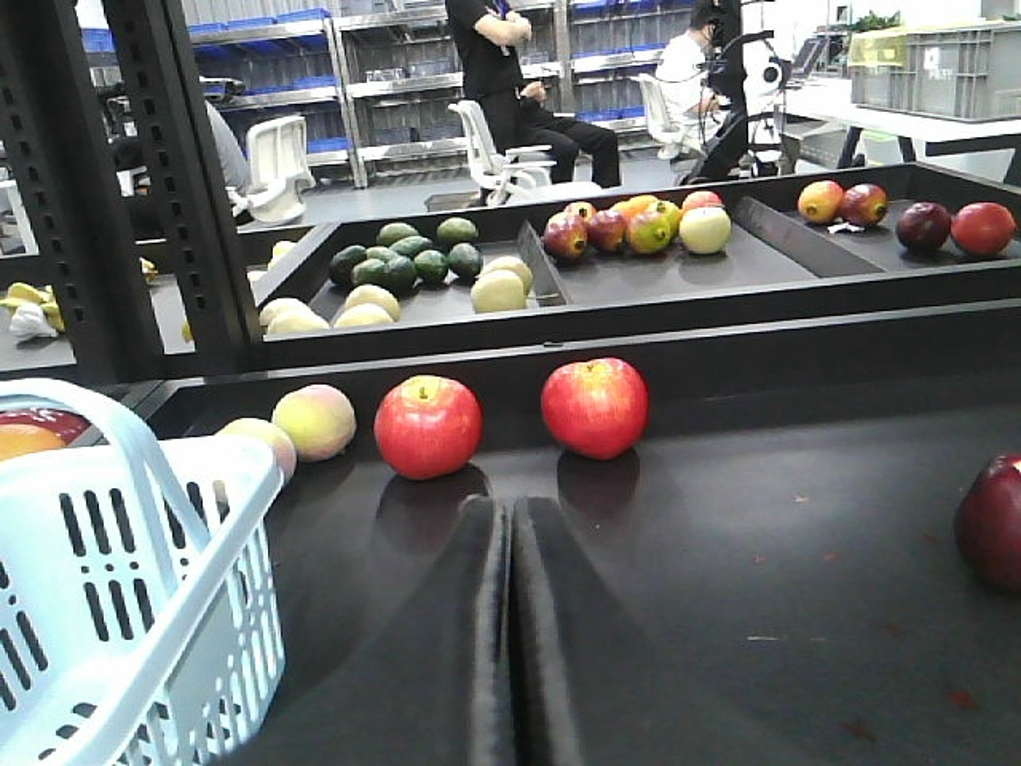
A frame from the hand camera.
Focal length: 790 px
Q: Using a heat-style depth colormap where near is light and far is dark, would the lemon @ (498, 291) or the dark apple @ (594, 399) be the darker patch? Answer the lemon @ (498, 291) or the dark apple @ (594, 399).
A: the lemon
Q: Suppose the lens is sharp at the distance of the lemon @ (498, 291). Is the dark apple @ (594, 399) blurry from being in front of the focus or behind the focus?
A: in front of the focus
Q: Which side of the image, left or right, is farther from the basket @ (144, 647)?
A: right
